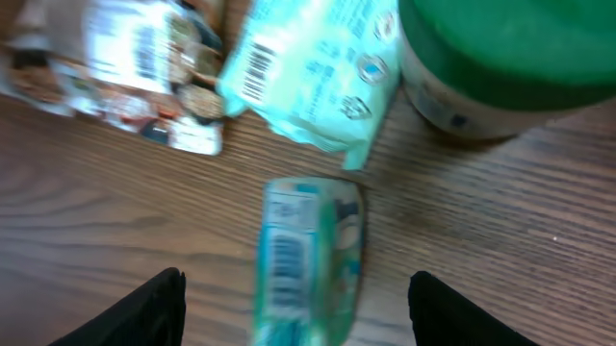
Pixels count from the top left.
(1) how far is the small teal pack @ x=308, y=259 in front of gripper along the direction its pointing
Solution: 1.0 cm
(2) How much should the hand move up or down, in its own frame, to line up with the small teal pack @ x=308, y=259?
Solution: 0.2 cm up
